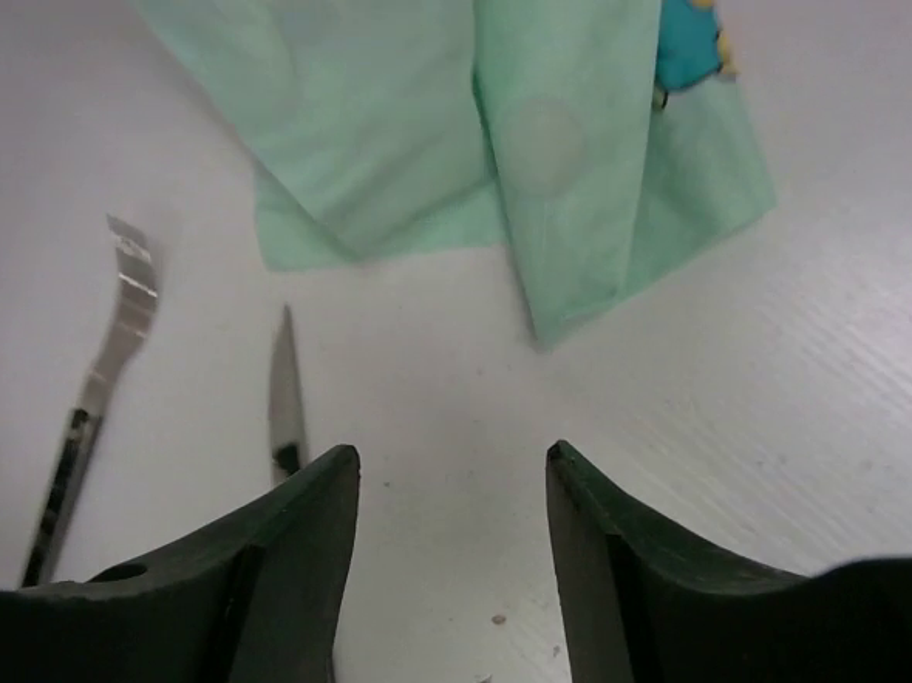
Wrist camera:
Input: how far do the fingers have to go forward to get to the knife seen at (289, 447)
Measure in mm. Reply in plain English.
Output: Looking down the gripper's axis, the fingertips are behind the knife seen at (289, 447) by 58 mm.
Input: Quick one: is the knife seen at (289, 447) leftward of the tool tip? (Y/N)
Output: Y.
Input: If you want to line up with the cloth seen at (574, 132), is it a left or a right move? Reply in plain English.
Output: Measured against the claw, the cloth lies right.
Input: The cloth: still ahead of the fingertips after they advance 250 mm in the direction they face? (Y/N)
Output: N.
